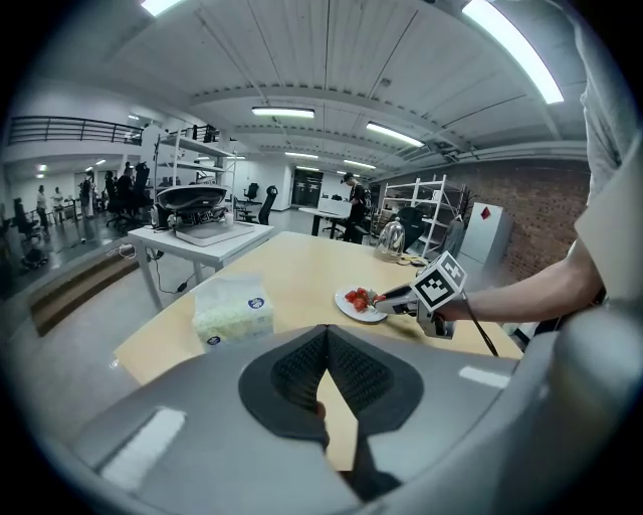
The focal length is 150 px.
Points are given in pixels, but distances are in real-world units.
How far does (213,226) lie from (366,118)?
3395mm

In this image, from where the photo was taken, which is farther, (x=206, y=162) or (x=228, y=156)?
(x=206, y=162)

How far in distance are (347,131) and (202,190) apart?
402.0cm

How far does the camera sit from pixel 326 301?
15.79 inches

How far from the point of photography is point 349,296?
400mm

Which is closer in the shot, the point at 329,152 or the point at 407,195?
the point at 407,195

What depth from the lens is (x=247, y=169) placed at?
5.177 metres

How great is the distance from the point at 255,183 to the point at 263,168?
66.3 centimetres

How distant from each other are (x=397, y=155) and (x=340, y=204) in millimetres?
2702

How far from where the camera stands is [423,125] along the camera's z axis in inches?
73.02

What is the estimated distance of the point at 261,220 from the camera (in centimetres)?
233.9

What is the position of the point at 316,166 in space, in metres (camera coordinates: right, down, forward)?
(-0.258, -3.136, 5.032)

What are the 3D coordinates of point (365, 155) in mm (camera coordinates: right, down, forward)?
(1396, -3330, 4541)

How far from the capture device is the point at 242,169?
517.5 centimetres

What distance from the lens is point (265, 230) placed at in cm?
92.0

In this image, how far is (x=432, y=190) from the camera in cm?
313.0

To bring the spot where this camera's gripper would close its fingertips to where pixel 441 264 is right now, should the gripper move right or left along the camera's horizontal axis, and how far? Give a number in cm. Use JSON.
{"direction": "right", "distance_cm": 19.0}

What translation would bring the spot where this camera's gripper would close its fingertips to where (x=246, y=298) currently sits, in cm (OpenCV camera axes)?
(-13.9, 2.3, 12.5)

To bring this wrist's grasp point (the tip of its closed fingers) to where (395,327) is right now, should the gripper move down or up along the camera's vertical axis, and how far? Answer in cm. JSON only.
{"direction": "down", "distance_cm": 13.2}

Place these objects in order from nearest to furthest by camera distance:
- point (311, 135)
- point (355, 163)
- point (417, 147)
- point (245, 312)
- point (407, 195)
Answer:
point (245, 312) < point (417, 147) < point (311, 135) < point (407, 195) < point (355, 163)

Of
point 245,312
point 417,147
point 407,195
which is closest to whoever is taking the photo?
point 245,312

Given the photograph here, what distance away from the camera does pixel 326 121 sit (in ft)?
9.292

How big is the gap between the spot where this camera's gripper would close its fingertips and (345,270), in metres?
0.499

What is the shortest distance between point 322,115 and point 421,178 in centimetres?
319.8

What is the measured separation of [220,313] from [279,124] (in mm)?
4105

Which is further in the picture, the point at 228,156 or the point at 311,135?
the point at 311,135

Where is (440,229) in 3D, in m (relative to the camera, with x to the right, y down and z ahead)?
(2.762, -0.555, 3.061)
